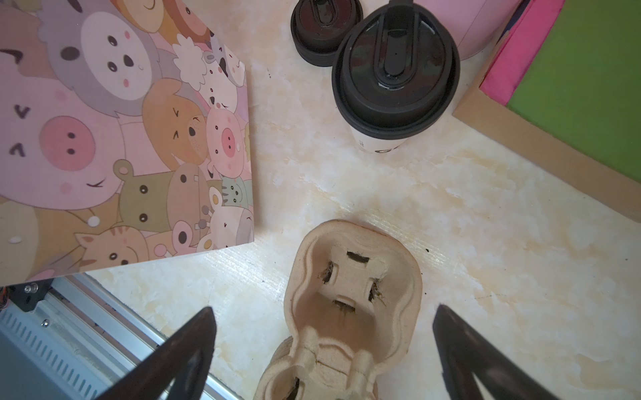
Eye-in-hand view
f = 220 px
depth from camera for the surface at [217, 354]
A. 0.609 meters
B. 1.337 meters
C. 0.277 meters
C
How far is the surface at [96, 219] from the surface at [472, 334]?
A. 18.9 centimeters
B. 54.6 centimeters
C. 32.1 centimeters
A
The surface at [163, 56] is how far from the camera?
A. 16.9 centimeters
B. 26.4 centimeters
A
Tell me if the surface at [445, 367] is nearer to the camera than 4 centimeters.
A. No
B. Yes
A
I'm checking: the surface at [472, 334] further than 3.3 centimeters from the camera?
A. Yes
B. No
A
